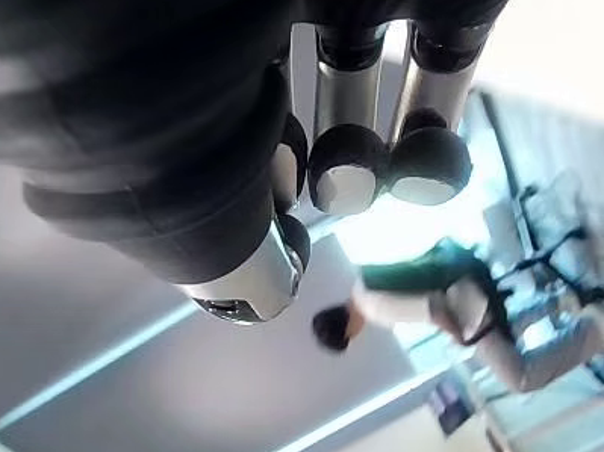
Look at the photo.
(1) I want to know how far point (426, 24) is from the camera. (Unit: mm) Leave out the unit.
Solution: 104
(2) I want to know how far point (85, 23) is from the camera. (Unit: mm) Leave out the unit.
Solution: 45
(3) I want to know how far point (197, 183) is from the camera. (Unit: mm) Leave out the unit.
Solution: 64
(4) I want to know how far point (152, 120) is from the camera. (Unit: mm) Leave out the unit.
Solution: 54
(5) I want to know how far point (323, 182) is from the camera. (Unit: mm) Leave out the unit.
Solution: 128
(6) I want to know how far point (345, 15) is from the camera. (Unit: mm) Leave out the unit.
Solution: 90
